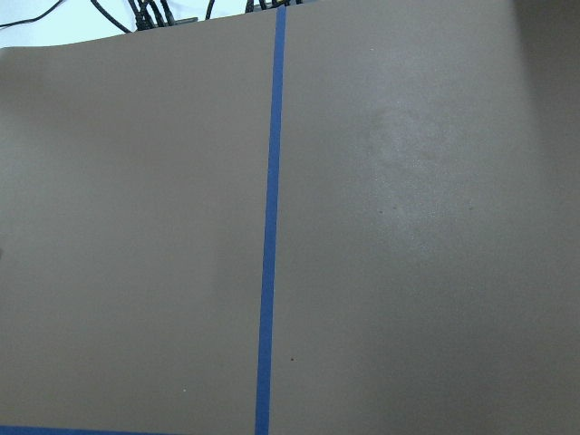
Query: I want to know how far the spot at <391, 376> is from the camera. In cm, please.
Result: About 28.7 cm.
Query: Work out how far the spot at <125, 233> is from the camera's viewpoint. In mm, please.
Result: About 376 mm.
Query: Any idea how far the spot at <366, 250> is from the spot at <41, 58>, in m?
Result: Estimated: 0.440 m.
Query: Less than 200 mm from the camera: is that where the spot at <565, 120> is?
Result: no
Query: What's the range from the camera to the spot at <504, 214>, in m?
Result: Depth: 0.310 m.
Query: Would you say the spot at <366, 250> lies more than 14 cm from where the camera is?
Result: yes
